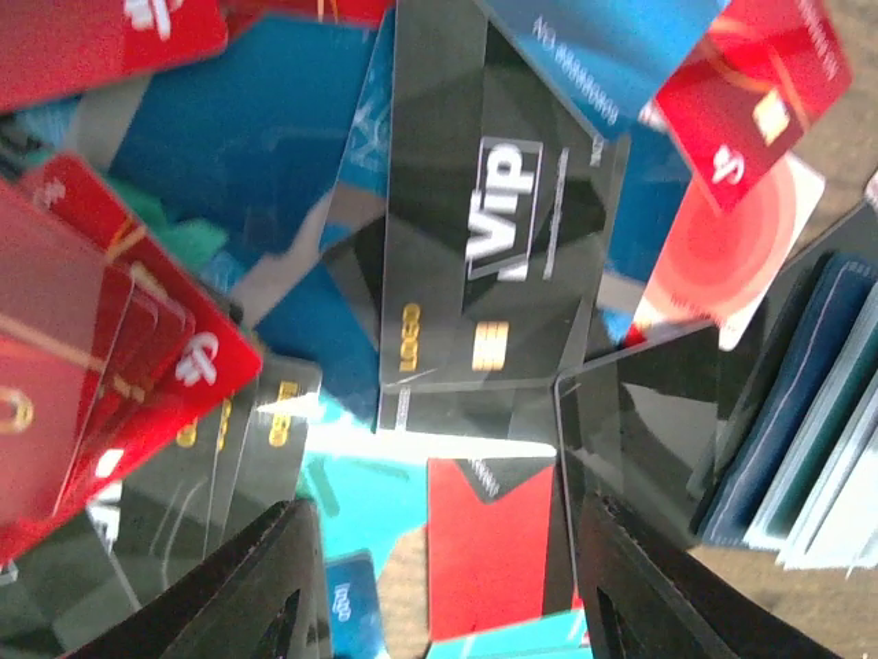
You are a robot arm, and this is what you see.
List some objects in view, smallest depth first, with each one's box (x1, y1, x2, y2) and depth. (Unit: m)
1. red plastic card: [0, 0, 228, 113], 0.092 m
2. red plastic card: [0, 183, 133, 522], 0.098 m
3. stack of cards: [0, 155, 261, 560], 0.102 m
4. red plastic card: [0, 155, 261, 563], 0.111 m
5. blue plastic card: [486, 0, 728, 139], 0.118 m
6. black plastic card: [206, 379, 259, 553], 0.119 m
7. black plastic card: [112, 408, 222, 603], 0.122 m
8. black plastic card: [0, 512, 139, 659], 0.122 m
9. black plastic card: [224, 356, 321, 538], 0.123 m
10. black plastic card: [380, 0, 627, 389], 0.124 m
11. red plastic card: [656, 0, 852, 211], 0.137 m
12. black plastic card: [379, 387, 557, 446], 0.142 m
13. white card with red circle: [632, 154, 826, 350], 0.151 m
14. blue plastic card: [327, 552, 387, 659], 0.152 m
15. red plastic card: [427, 457, 556, 641], 0.155 m
16. black plastic card: [556, 325, 719, 546], 0.158 m

